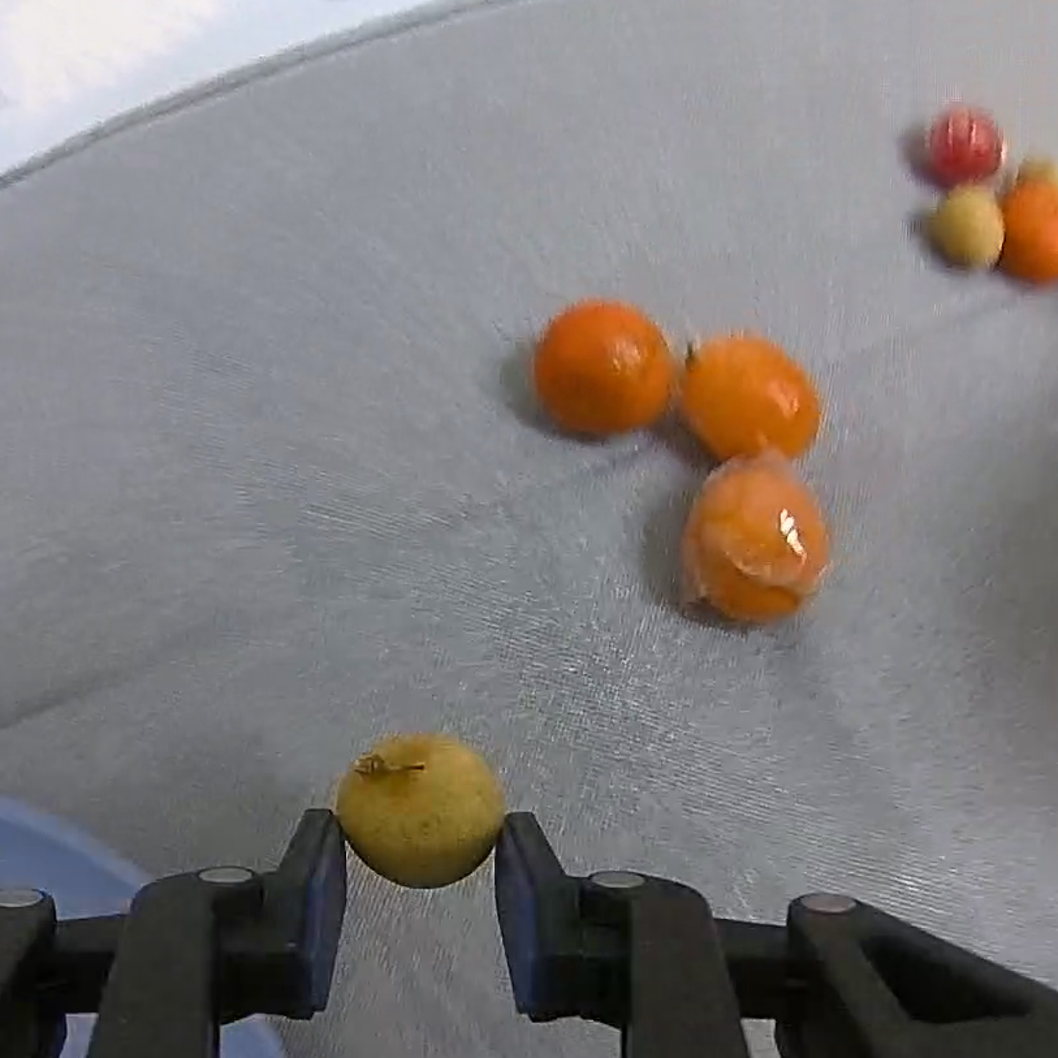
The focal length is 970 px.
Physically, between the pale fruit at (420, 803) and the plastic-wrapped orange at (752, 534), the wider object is the plastic-wrapped orange.
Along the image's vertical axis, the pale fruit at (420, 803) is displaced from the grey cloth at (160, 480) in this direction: down.
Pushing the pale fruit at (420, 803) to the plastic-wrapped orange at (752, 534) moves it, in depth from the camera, farther
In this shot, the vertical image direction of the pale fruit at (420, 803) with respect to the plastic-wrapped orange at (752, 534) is down.
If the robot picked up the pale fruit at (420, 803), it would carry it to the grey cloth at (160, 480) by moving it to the left in the frame.
